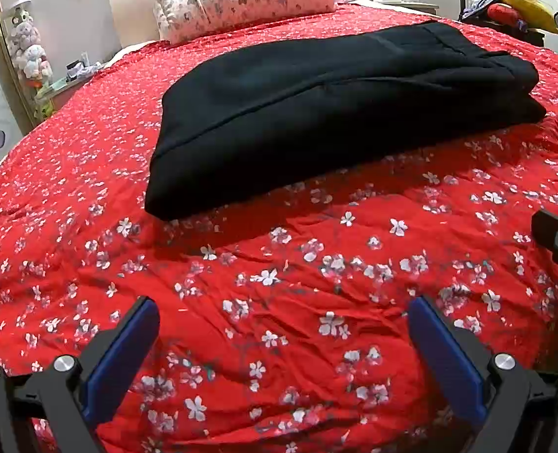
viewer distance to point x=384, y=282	12.2 cm
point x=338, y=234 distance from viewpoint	14.4 cm
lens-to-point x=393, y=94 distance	15.5 cm
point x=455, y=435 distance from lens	8.4 cm
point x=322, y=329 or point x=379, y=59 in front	Point x=322, y=329
